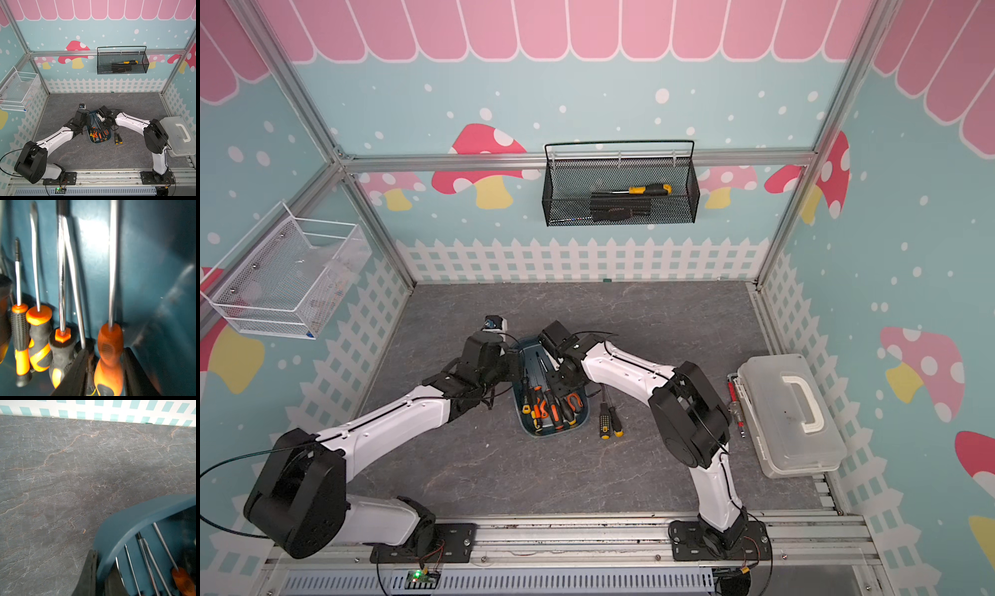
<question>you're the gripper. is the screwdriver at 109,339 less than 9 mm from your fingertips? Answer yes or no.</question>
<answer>no</answer>
